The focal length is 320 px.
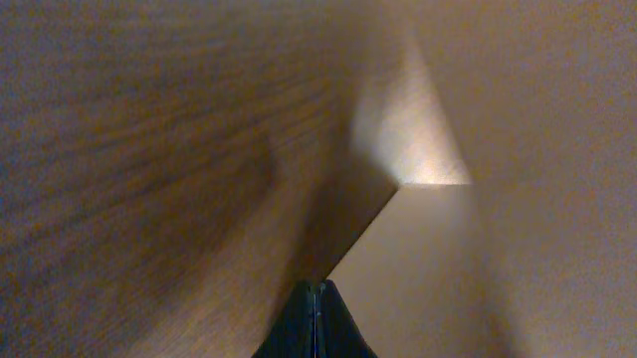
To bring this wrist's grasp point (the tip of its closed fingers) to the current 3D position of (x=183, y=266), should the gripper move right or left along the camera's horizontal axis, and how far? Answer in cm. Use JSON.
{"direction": "left", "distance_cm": 4.1}

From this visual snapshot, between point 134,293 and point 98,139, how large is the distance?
0.138ft

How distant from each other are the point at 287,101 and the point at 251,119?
25 millimetres

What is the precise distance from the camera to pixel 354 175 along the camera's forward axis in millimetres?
205

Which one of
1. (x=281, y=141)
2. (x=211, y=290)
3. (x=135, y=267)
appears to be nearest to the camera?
(x=135, y=267)

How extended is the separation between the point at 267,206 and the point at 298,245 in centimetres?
3.1

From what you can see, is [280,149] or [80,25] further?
[280,149]

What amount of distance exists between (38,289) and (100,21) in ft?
0.207

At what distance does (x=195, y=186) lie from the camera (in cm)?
10.3

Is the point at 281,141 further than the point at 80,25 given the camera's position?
Yes

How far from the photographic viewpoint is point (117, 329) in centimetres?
8.4

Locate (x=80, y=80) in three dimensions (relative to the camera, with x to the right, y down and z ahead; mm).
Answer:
(-56, -23, 74)

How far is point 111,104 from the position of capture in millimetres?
80

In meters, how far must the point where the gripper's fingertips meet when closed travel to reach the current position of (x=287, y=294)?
0.059

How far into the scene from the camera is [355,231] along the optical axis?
21.1 cm

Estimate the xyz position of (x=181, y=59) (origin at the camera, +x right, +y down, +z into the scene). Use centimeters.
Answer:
(-4.1, -3.6, 9.6)

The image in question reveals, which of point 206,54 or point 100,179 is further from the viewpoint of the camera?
point 206,54

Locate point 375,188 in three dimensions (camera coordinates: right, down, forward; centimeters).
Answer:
(4.1, 0.6, 23.5)

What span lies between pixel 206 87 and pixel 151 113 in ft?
0.071

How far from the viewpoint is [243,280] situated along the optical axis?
0.124 m

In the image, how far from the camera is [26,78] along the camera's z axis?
0.066m

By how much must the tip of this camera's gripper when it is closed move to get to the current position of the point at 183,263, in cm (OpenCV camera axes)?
(-4.1, -0.8, 0.5)

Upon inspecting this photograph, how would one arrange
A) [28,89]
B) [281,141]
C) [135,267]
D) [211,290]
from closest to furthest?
[28,89] < [135,267] < [211,290] < [281,141]

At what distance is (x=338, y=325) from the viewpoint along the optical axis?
65mm

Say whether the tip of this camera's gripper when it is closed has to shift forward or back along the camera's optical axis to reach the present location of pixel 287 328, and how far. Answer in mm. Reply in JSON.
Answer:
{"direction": "back", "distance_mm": 31}

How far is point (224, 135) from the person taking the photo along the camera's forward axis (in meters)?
0.112

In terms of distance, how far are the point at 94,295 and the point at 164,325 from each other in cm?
2.4
